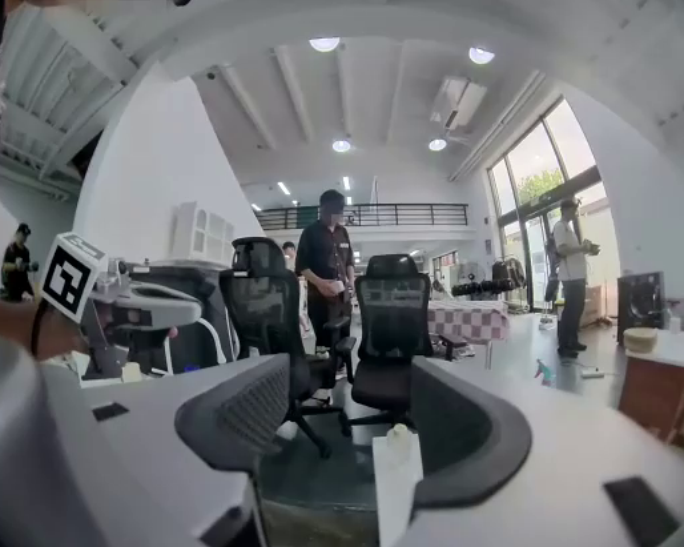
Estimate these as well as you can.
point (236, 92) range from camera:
3978 millimetres
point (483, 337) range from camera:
1214 millimetres
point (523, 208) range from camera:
3845 millimetres
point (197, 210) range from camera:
2095 millimetres
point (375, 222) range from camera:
6615 millimetres
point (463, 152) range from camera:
5553 millimetres
